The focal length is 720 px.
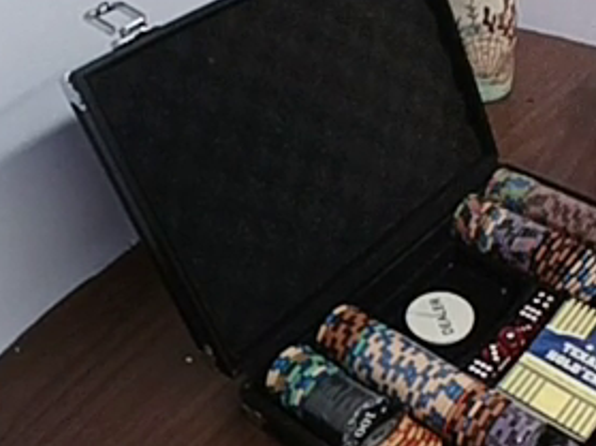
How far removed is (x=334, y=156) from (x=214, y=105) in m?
0.098

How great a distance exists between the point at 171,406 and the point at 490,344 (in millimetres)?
213

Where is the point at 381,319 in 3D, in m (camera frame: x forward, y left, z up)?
(0.482, -0.057, -0.065)

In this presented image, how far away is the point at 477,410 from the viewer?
1.233 feet

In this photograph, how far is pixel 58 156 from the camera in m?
0.536

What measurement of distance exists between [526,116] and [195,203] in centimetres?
40.8

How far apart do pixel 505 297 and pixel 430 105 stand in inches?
6.06

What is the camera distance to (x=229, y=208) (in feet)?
1.399

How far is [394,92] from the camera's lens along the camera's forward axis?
510mm

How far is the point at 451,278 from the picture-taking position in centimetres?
51.2

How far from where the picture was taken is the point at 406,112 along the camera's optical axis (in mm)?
521

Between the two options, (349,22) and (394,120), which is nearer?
(349,22)

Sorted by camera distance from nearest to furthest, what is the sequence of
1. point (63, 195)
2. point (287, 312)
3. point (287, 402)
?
1. point (287, 402)
2. point (287, 312)
3. point (63, 195)

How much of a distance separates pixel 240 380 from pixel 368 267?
0.399ft

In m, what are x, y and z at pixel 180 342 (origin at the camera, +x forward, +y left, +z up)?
(0.506, 0.084, -0.086)

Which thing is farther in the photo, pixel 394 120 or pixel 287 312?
pixel 394 120

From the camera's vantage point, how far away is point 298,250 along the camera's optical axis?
0.462 metres

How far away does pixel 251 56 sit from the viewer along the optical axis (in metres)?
0.429

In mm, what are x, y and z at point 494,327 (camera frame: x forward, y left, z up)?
(465, -132, -68)

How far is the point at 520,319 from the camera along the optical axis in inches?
17.94

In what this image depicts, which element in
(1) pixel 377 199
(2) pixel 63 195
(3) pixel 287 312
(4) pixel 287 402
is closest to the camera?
(4) pixel 287 402

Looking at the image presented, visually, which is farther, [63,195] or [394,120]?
[63,195]

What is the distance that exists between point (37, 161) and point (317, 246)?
22.6cm
